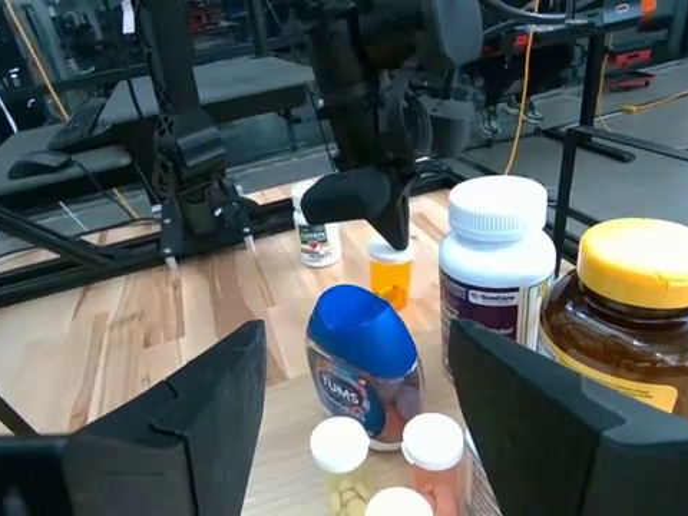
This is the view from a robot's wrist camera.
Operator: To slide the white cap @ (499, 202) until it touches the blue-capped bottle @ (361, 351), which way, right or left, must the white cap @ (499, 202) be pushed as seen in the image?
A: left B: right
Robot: A
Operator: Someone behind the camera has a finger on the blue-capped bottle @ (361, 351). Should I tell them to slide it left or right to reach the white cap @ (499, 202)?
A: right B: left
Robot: A
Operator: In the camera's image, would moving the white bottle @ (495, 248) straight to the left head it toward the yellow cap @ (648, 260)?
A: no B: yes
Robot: A
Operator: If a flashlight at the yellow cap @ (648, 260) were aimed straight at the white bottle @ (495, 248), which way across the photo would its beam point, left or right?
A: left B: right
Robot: A
